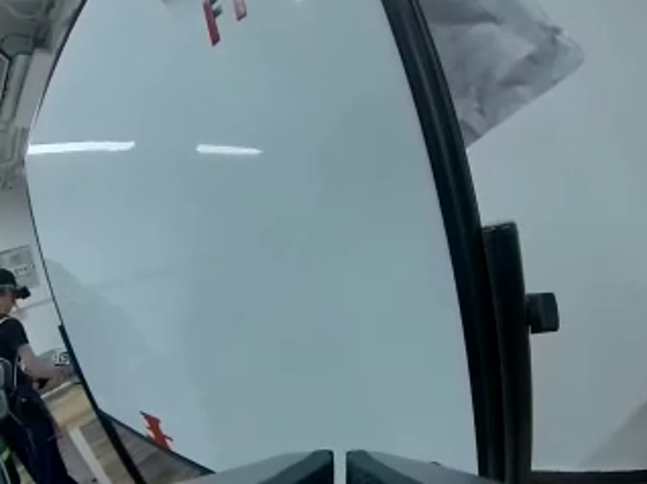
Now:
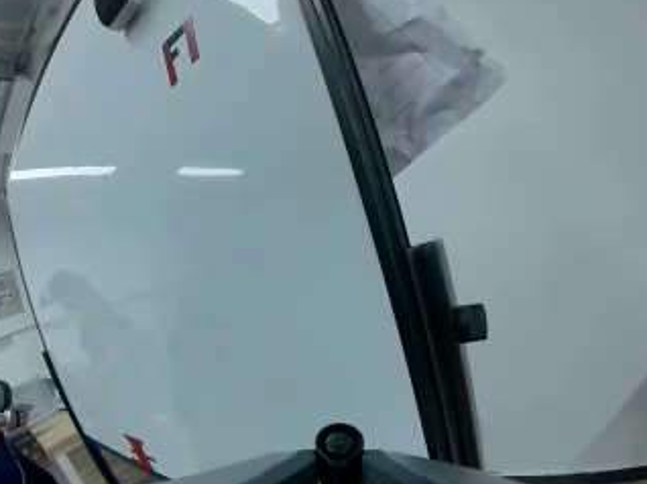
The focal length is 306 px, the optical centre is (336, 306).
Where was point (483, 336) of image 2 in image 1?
[553, 327]
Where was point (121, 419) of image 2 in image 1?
[138, 398]
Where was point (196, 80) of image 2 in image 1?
[240, 44]
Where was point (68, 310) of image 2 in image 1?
[86, 285]
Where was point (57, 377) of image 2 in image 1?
[73, 351]
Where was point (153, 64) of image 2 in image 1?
[192, 24]
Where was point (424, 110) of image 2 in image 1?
[498, 84]
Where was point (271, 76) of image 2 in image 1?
[331, 37]
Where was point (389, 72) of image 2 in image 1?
[461, 41]
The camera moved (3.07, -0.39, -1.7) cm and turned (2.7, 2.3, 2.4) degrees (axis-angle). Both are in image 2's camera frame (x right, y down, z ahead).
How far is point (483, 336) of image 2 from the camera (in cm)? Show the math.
In image 1: (553, 327)
Lens distortion: too large to triangulate
Depth ≈ 18.3 cm
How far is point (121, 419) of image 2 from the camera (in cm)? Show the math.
In image 1: (138, 398)
Lens distortion: too large to triangulate
Depth ≈ 56.9 cm
